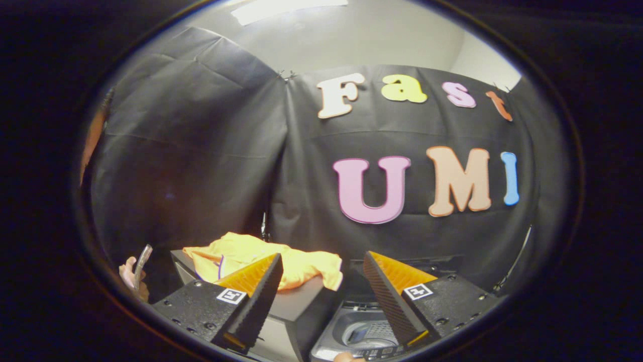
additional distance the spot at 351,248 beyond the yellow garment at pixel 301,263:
32.9 cm
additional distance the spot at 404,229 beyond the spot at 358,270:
17.6 cm
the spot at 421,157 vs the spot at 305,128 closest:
the spot at 421,157
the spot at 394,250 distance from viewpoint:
58.4 cm
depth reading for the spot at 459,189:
50.9 cm
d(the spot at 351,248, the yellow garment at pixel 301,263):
38.0 cm
